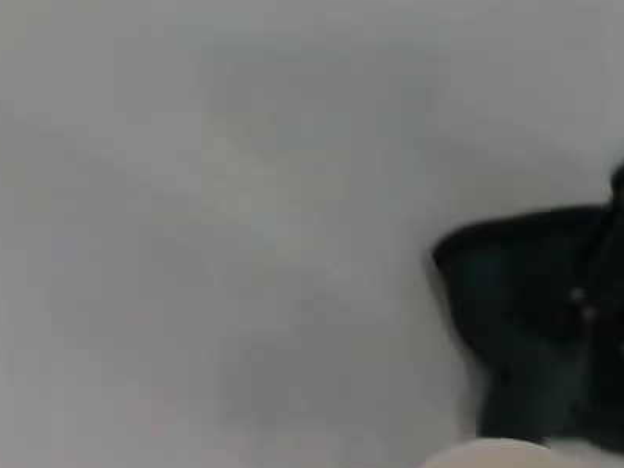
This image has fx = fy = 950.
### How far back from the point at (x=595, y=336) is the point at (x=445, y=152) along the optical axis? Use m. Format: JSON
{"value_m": 0.084}

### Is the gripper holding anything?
Nothing that can be clearly seen

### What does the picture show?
A blurry close view of a plain grey surface, with a dark object at the right and a pale rounded shape at the bottom edge.

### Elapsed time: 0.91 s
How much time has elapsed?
The elapsed time is 0.91 s.

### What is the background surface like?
A plain, pale grey surface

